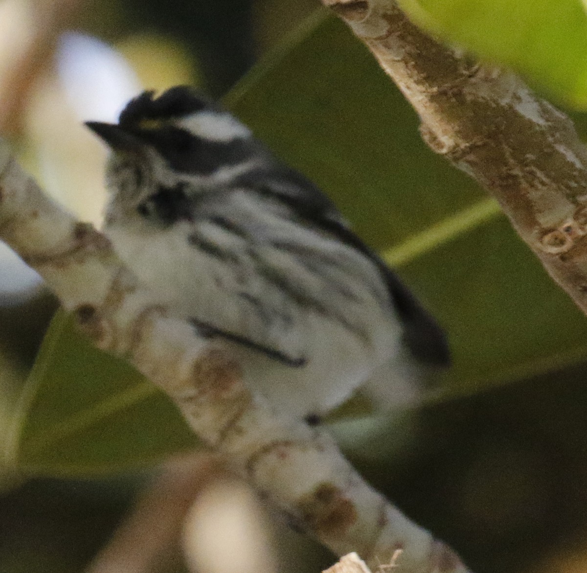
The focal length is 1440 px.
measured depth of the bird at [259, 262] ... 26.1 centimetres.
